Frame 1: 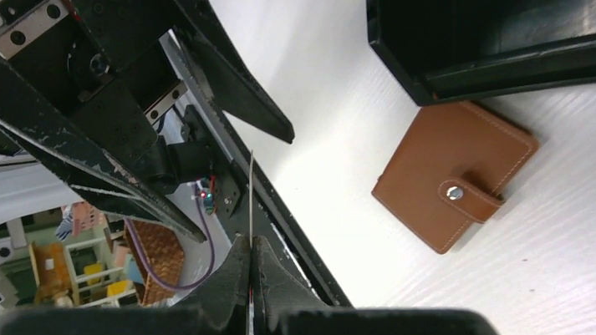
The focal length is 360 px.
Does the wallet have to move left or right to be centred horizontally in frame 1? Left
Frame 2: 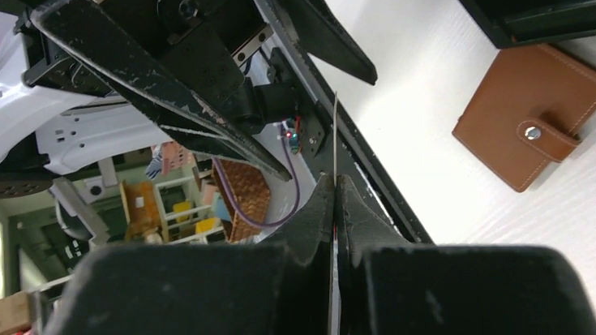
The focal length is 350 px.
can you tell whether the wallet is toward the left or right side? Right
